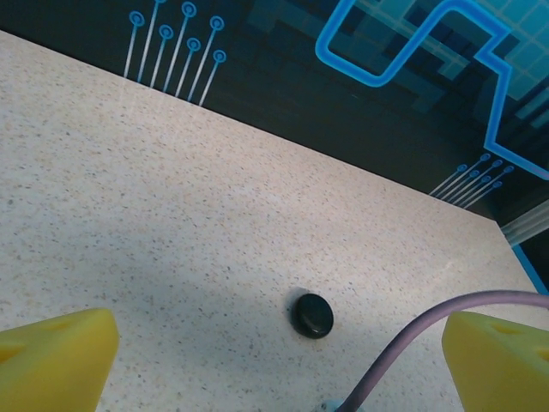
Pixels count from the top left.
Judging from the image, how far is pixel (492, 76) from pixel (529, 331) (inches)?
about 22.0 inches
how far apart pixel (512, 287) and pixel (66, 45)
Answer in inches.
about 33.4 inches
Depth-wise, pixel (512, 287) or pixel (66, 45): which comes first?
pixel (66, 45)
How much distance lies between pixel (185, 39) and pixel (146, 126), point to point (inches)?
about 5.0 inches
camera to pixel (146, 126) distance pls
Answer in inches.
about 17.0 inches
Where along the depth axis is pixel (492, 76), counting from the camera (inches)?
about 19.9 inches
Along the viewing direction, how far away is pixel (529, 331) (inches)?
about 3.0 inches
Say which is nearer to the lens: pixel (185, 39) or pixel (310, 336).
pixel (310, 336)
